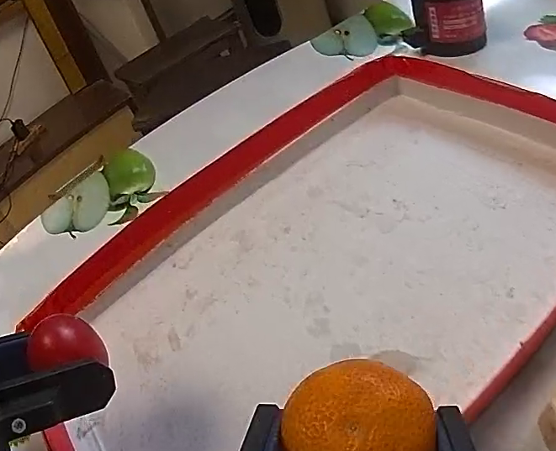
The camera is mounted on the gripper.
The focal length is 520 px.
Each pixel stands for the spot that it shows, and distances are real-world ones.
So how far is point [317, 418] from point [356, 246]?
~16 centimetres
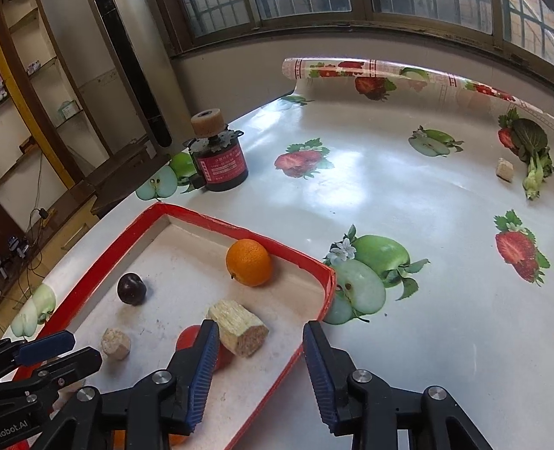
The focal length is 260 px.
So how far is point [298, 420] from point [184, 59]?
~206 centimetres
